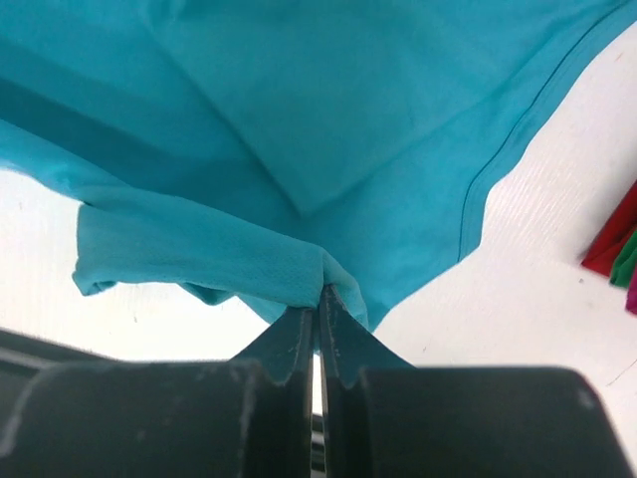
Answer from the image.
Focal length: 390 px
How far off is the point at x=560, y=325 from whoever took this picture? approximately 293 mm
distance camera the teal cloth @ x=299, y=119 approximately 227 mm
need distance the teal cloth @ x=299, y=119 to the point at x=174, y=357 approximately 203 mm
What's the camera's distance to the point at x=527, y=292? approximately 280 mm
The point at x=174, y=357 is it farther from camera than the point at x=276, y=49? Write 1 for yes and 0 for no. 1
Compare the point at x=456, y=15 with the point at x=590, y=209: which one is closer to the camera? the point at x=456, y=15
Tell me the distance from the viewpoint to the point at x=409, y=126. approximately 230 mm
